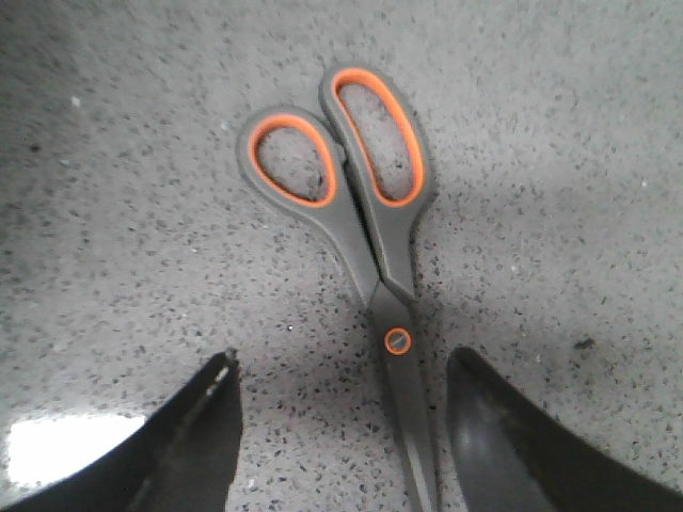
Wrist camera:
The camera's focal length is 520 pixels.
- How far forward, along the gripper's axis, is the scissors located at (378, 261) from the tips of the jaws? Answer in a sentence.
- To be level with the scissors located at (378, 261), the gripper must still advance 10.1 centimeters.
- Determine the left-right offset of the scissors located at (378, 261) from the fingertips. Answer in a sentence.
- The side-to-side move that centers the gripper on the scissors located at (378, 261) is 1.4 centimeters right.
